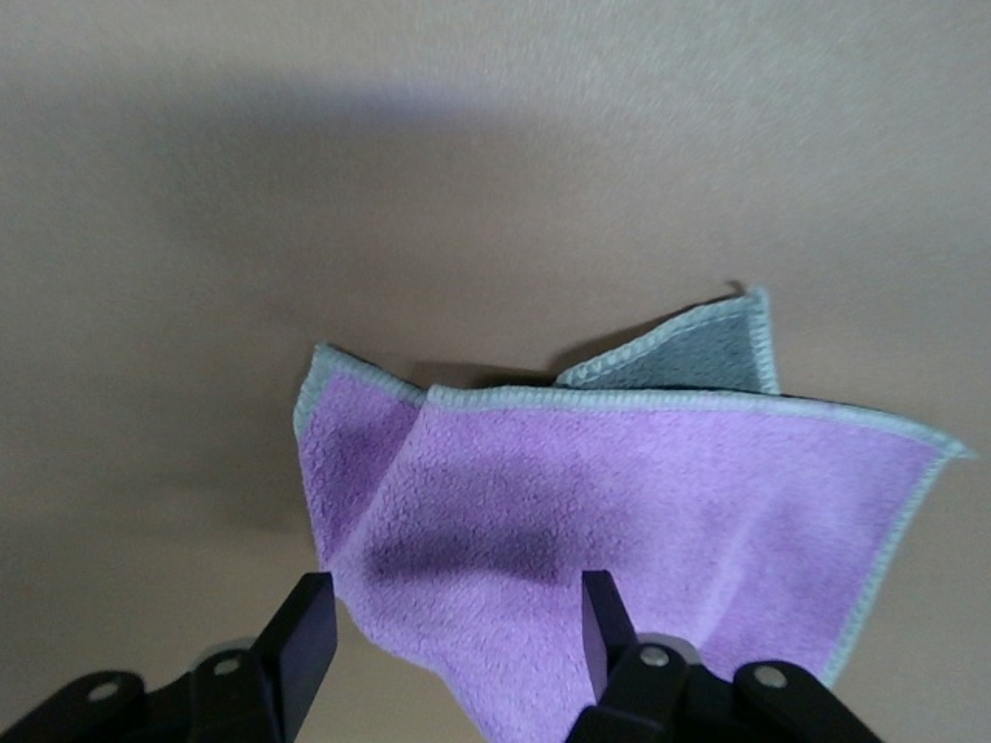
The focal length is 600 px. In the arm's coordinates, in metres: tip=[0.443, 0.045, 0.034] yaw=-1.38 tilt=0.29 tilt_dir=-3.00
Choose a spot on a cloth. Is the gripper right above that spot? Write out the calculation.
Cloth: pixel (456, 629)
Going straight down, the gripper lands at: (461, 569)
Offset right in the picture ≈ -0.002 m
Offset up in the picture ≈ -0.015 m
Picture right, in the arm's axes = (cos(yaw), sin(yaw)) = (cos(-1.38), sin(-1.38)) = (0.190, -0.982)
Picture up, in the arm's axes = (-sin(yaw), cos(yaw)) = (0.982, 0.190)
Move = offset right × picture right + offset up × picture up = -0.002 × (0.190, -0.982) + (-0.015) × (0.982, 0.190) = (-0.015, -0.001) m
Target = tip + move = (0.443, 0.045) + (-0.015, -0.001) = (0.428, 0.044) m
Distance to move = √((-0.015)² + (-0.001)²) = 0.015 m
Lined up (within 0.02 m)? 0.015 < 0.02, so yes
